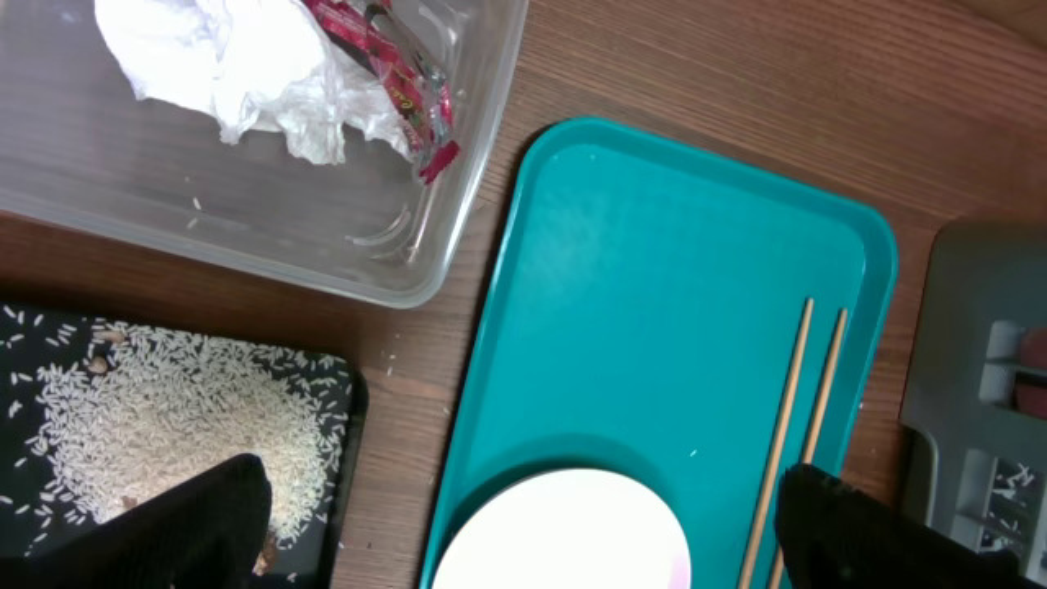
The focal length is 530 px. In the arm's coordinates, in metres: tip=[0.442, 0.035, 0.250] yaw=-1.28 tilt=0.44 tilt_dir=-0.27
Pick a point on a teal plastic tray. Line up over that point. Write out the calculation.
Teal plastic tray: pixel (666, 256)
Spot straight below the gripper: (426, 312)
Error right in the image ≈ 0.167 m
Error up in the image ≈ 0.038 m
Image right, in the arm's axes = (cos(yaw), sin(yaw)) = (cos(-1.28), sin(-1.28)) = (0.287, -0.958)
Image up, in the arm's axes = (-sin(yaw), cos(yaw)) = (0.958, 0.287)
Move = error right · image right + error up · image up = 0.167 · (0.287, -0.958) + 0.038 · (0.958, 0.287) = (0.084, -0.149) m
Target = tip + move = (0.442, 0.035) + (0.084, -0.149) = (0.526, -0.114) m
Distance to move = √(0.084² + (-0.149)²) = 0.171 m
Already lined up (within 0.02 m)? 0.171 ≥ 0.02, so no
